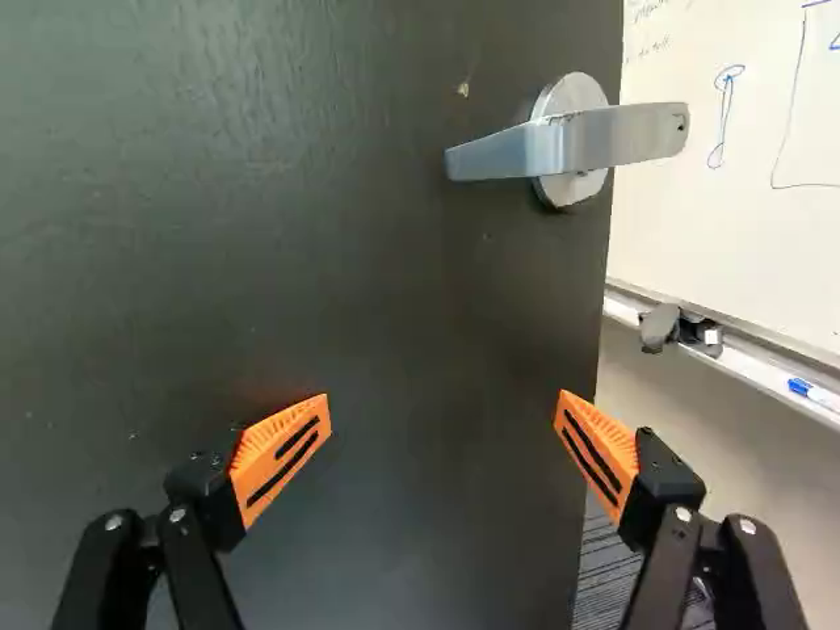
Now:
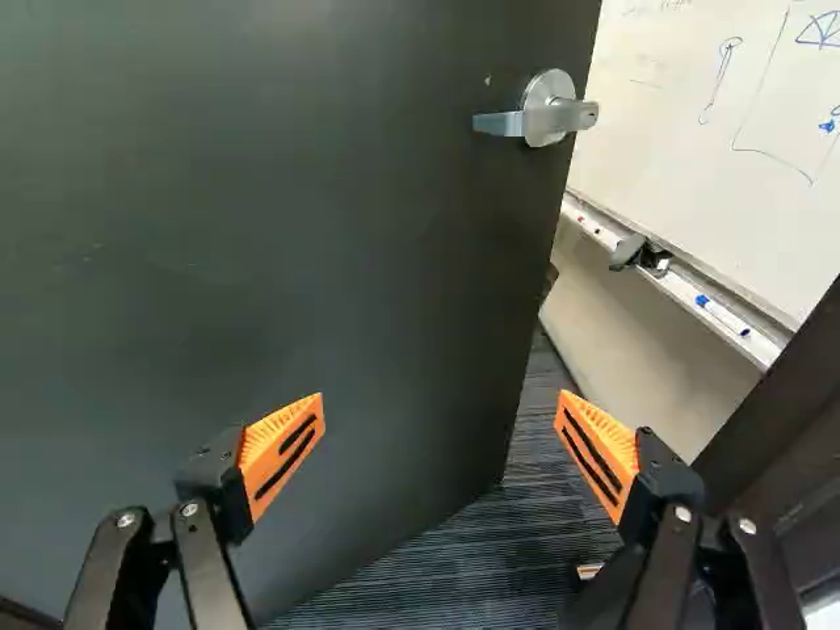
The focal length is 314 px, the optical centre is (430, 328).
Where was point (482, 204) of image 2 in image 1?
[482, 313]
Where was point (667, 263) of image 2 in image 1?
[717, 335]
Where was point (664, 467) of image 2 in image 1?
on the gripper
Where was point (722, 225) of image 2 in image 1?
[789, 280]
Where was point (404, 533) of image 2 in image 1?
out of view
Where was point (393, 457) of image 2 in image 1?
out of view
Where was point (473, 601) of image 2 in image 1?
out of view
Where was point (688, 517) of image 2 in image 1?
on the gripper
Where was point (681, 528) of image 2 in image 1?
on the gripper
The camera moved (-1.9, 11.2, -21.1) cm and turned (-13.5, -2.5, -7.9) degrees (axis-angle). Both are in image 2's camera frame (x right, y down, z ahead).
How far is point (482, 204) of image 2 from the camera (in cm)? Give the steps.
Same point in image 1: (482, 313)
Lens distortion: small
Corrected for the turn = (482, 313) rotated by (13.5, 2.5, 7.9) degrees = (505, 245)
Parallax in y = 245 - 204 = 41 px
Pixels from centre = 245 - 328 = -83 px
Depth = (focal length × move down - pixels from centre × move ahead) / parallax = (314 × 11.2 - (-83) × (-21.1)) / 41 = (3516.8 - 1751.3) / 41 = 1765.5 / 41 = 43.1 cm
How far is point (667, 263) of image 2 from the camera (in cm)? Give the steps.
Same point in image 1: (717, 335)
Lens distortion: small
Corrected for the turn = (717, 335) rotated by (13.5, 2.5, 7.9) degrees = (747, 302)
Parallax in x = 747 - 667 = 80 px
Pixels from centre = 747 - 430 = 317 px
Depth = (focal length × move right - pixels from centre × move ahead) / parallax = (314 × (-1.9) - 317 × (-21.1)) / 80 = (-596.6 - (-6688.7)) / 80 = 6092.1 / 80 = 76.2 cm
